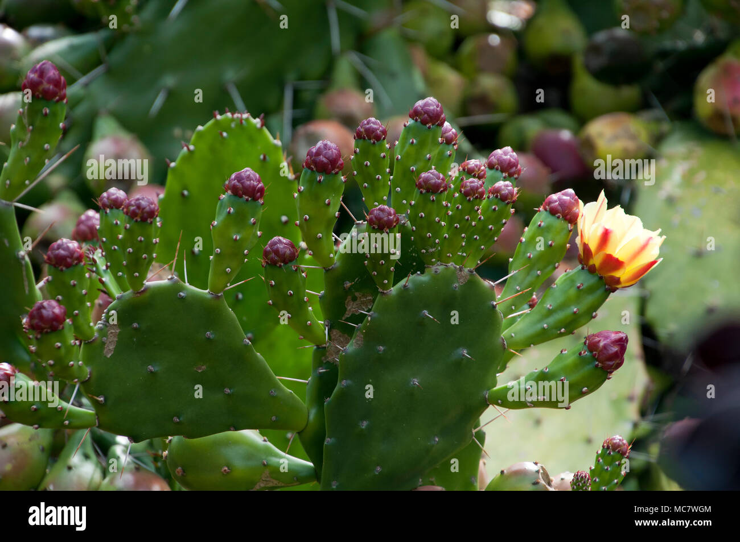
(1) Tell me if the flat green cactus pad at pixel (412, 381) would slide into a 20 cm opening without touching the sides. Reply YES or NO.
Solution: YES
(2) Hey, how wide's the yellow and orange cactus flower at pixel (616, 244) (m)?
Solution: 0.057 m
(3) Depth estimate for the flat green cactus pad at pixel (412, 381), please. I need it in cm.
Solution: 65.6 cm
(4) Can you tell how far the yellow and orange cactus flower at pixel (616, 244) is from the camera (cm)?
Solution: 65.1 cm
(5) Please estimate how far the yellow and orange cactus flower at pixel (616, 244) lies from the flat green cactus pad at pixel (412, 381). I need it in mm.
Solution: 152 mm
